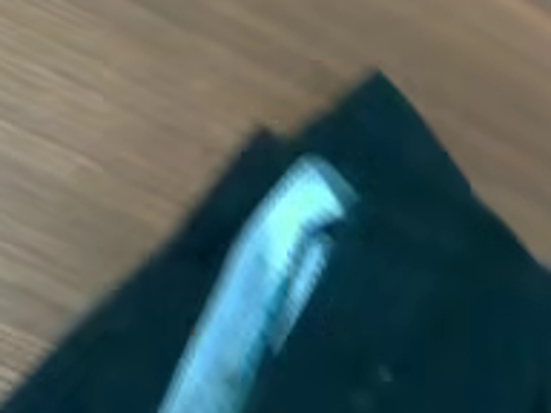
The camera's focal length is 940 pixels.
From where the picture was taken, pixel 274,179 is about 35.5 centimetres away.
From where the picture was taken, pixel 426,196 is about 37.6 centimetres away.
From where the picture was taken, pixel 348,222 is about 34.9 centimetres away.
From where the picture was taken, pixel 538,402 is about 35.7 centimetres away.
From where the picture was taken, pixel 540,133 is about 42.9 centimetres away.
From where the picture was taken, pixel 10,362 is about 29.7 centimetres away.
